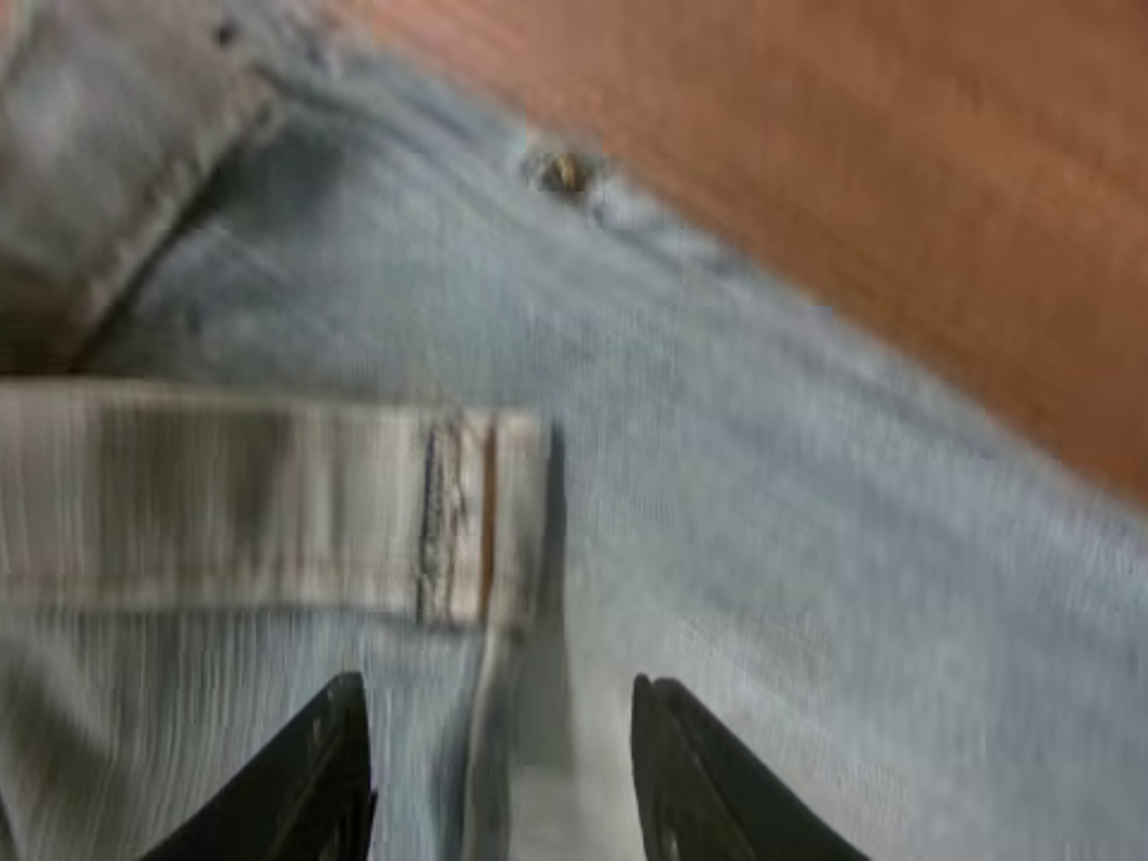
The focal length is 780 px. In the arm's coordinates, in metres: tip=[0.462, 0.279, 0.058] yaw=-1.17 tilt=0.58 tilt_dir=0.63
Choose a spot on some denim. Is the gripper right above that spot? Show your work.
Denim: at (283, 297)
Going straight down, the gripper lands at: (560, 650)
Offset right in the picture ~ -0.055 m
Offset up in the picture ~ 0.068 m
Picture right, in the arm's axes = (cos(yaw), sin(yaw)) = (cos(-1.17), sin(-1.17)) = (0.390, -0.921)
Picture up, in the arm's axes = (-sin(yaw), cos(yaw)) = (0.921, 0.390)
Move = offset right * picture right + offset up * picture up = -0.055 * (0.390, -0.921) + 0.068 * (0.921, 0.390) = (0.041, 0.077) m
New position = tip + move = (0.462, 0.279) + (0.041, 0.077) = (0.503, 0.356) m
Distance to move = sqrt(0.041**2 + 0.077**2) = 0.087 m
Lined up (within 0.02 m)? 0.087 >= 0.02, so no
